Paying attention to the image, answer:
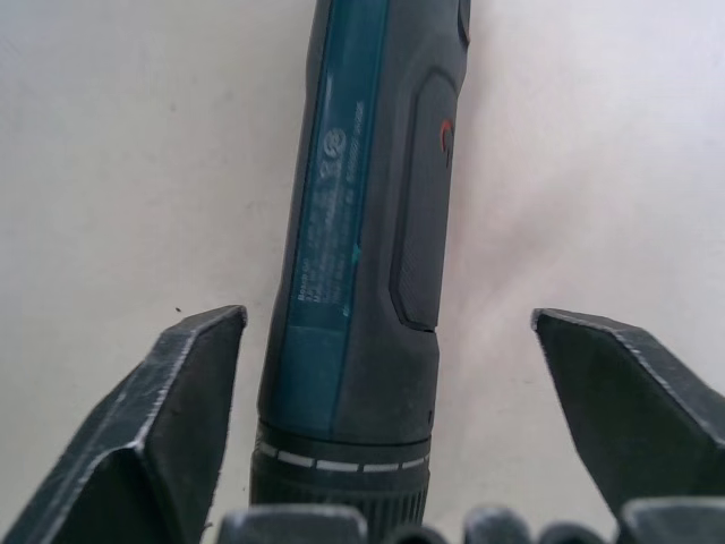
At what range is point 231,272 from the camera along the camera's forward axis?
0.406 feet

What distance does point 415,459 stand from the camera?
91mm

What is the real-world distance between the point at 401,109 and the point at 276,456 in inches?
2.93

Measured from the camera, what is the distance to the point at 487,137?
12.6cm

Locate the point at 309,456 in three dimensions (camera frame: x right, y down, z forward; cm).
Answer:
(-1.1, 3.6, 8.4)

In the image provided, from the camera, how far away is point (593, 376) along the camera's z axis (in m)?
0.082

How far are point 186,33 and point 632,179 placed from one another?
13.6 cm

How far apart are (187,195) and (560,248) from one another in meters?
0.105

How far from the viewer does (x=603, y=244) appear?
0.122 metres

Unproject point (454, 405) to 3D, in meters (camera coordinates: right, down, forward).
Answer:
(0.023, 0.035, 0.114)

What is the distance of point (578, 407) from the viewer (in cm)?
8.8

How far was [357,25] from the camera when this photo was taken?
0.094m

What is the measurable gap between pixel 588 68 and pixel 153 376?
0.446ft

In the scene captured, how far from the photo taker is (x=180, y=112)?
0.424 feet

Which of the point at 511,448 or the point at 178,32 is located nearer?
the point at 511,448

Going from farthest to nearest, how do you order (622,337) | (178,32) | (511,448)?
(178,32) → (511,448) → (622,337)

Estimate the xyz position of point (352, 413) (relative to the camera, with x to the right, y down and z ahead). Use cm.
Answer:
(-0.3, 2.7, 8.4)

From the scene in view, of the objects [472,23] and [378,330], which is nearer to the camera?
[378,330]

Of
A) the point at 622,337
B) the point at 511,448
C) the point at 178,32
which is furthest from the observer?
the point at 178,32

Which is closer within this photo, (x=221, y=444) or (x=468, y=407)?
(x=221, y=444)

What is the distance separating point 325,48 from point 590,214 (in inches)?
3.26

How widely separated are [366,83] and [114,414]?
0.244 ft

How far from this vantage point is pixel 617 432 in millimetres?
75
